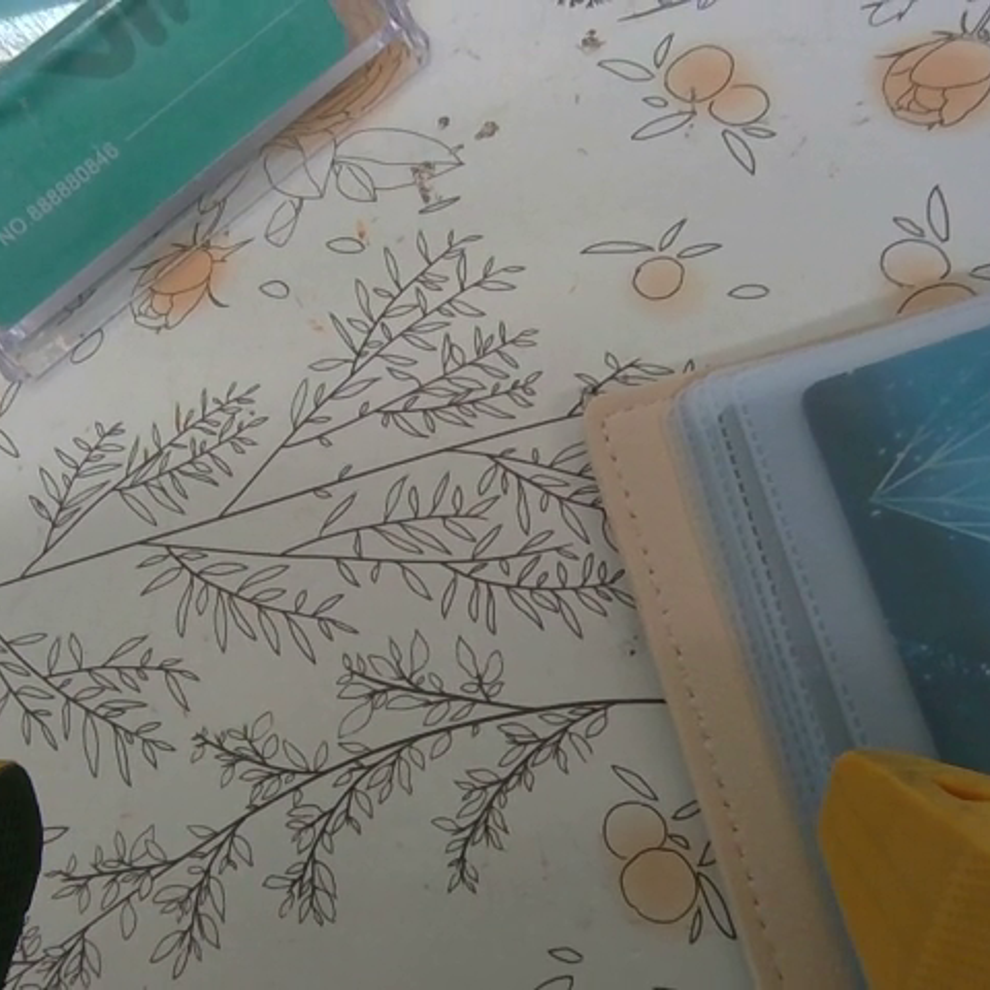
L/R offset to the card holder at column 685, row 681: right by 38 mm
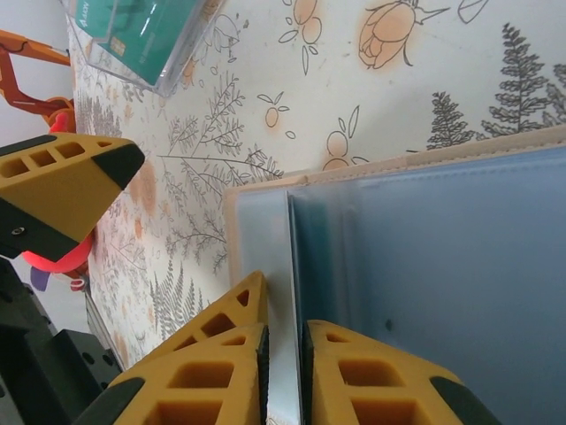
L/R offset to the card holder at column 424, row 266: right by 36 mm
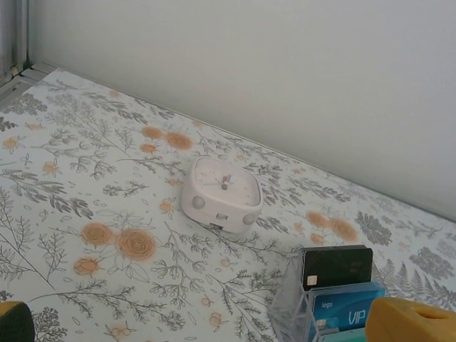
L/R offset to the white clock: right by 29 mm
